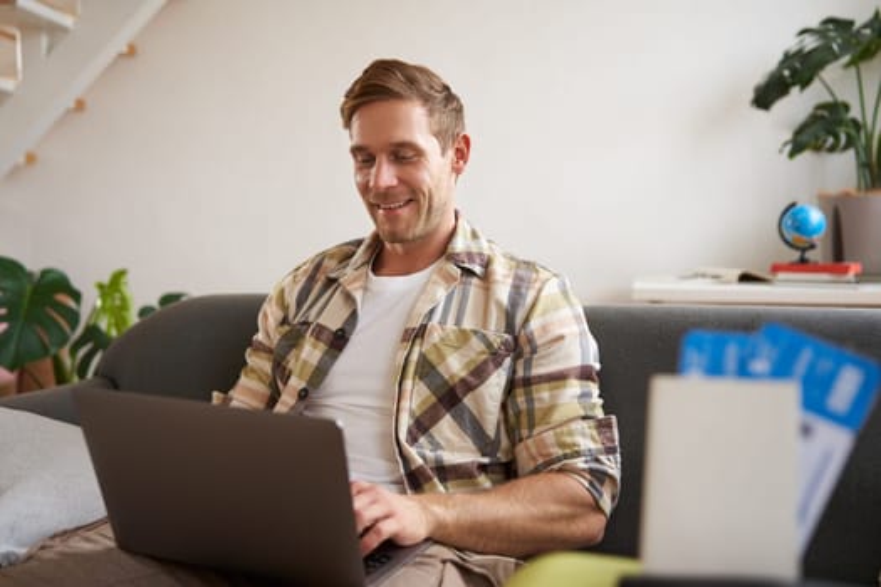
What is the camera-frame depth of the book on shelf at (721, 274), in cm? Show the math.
Edges: (682, 275), (772, 279)
Physical span across the view ≈ 22.7 cm
Apparent span = √((772 - 682)² + (279 - 275)²) = 90 px
Focal length ≈ 1000 px
Depth = focal length × physical span / apparent span = 1000 × 22.7 / 90 = 252.2 cm
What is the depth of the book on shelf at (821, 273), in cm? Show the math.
Edges: (770, 271), (861, 272)
Physical span across the view ≈ 21.6 cm
Apparent span = √((861 - 770)² + (272 - 271)²) = 91 px
Depth = focal length × physical span / apparent span = 1000 × 21.6 / 91 = 237.4 cm
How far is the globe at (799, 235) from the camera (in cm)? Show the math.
Edges: (814, 205), (788, 247)
Physical span across the view ≈ 12.2 cm
Apparent span = √((814 - 788)² + (247 - 205)²) = 49 px
Depth = focal length × physical span / apparent span = 1000 × 12.2 / 49 = 249.0 cm
